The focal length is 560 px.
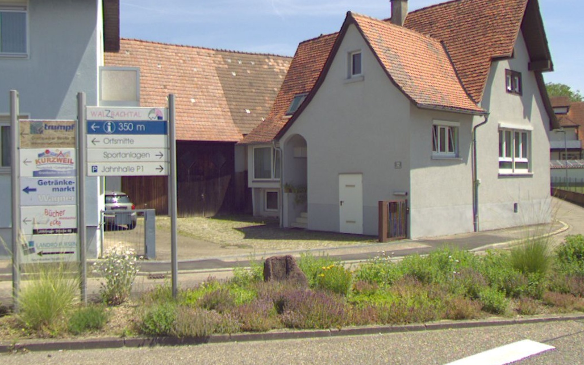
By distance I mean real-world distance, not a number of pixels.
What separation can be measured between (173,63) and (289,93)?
6.47 metres

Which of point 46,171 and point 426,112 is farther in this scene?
point 426,112

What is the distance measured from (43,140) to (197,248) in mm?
11014

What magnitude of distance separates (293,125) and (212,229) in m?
5.02

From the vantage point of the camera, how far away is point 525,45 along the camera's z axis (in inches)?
957

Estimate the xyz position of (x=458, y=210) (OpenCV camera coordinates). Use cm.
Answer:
(553, 91, 2020)

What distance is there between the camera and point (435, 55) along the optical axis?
22053 mm

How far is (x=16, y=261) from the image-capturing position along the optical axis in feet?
18.5

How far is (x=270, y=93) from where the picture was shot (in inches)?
1276

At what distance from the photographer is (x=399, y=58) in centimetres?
1959

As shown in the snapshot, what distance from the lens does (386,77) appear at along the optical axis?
745 inches

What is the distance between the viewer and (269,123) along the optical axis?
27.7 metres

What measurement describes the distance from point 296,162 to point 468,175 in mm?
6495

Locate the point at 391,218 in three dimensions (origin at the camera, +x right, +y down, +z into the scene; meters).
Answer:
(3.11, 1.10, 18.82)

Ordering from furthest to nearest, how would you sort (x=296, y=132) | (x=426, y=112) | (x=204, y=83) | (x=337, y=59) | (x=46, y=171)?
(x=204, y=83) > (x=296, y=132) > (x=337, y=59) > (x=426, y=112) > (x=46, y=171)

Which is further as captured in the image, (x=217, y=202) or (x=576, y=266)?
(x=217, y=202)

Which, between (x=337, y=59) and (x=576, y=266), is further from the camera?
(x=337, y=59)

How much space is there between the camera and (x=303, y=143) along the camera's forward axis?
76.4 ft

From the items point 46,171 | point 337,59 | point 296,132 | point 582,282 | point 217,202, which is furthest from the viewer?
point 217,202

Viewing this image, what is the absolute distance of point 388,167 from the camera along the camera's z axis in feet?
62.2

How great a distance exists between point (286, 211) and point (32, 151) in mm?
17009

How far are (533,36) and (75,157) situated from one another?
2259 centimetres

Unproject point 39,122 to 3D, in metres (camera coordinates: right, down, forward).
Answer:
(-2.72, -0.63, 5.77)
